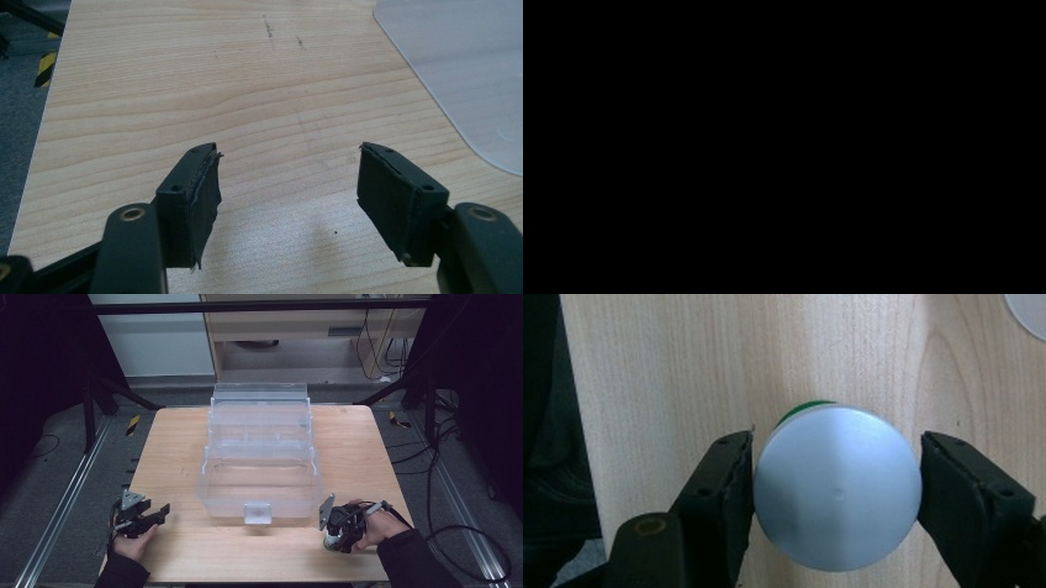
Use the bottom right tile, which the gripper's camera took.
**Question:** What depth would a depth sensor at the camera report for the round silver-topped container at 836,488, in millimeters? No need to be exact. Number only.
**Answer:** 85

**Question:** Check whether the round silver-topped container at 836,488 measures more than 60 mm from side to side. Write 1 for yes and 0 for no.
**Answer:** 0

